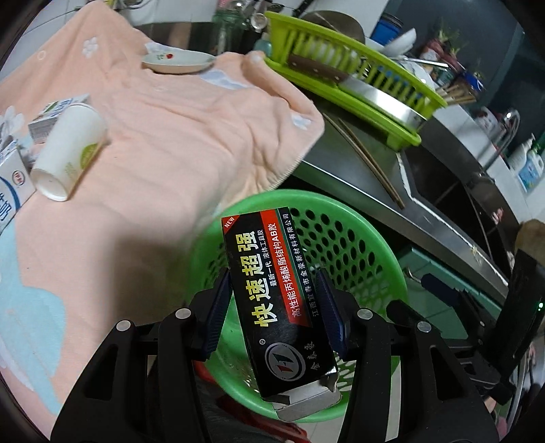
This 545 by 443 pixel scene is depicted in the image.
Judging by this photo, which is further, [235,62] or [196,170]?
[235,62]

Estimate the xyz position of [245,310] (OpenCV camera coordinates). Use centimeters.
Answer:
(-1.5, 4.8, 10.3)

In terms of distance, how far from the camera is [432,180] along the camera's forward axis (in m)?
0.655

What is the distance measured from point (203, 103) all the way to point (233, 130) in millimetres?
89

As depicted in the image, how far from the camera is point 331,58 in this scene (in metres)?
0.310

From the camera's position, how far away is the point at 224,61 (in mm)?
393

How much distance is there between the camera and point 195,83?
0.320m

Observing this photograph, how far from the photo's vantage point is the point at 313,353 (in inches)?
3.61

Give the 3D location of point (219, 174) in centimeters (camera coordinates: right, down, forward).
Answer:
(-5.7, -4.8, 21.2)

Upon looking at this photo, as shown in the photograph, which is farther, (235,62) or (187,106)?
(235,62)

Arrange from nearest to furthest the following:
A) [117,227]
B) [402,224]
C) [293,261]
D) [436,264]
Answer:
[293,261] → [117,227] → [402,224] → [436,264]

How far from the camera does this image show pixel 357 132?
392 mm

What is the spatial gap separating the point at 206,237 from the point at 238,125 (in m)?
0.142

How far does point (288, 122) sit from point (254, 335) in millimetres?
280

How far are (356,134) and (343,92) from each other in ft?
0.302

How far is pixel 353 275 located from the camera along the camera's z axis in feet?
1.019

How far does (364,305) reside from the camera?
0.942 ft
